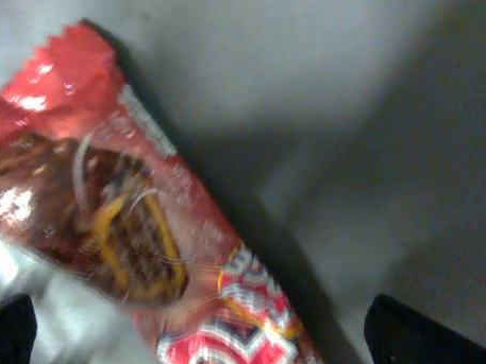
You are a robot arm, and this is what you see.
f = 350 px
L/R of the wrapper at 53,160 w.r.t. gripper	left
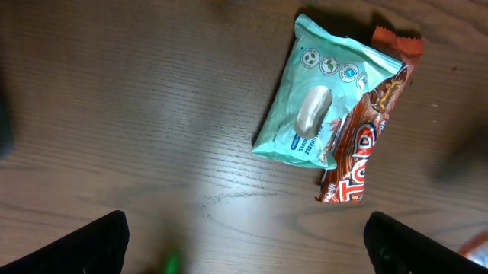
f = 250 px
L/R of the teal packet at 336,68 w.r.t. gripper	right
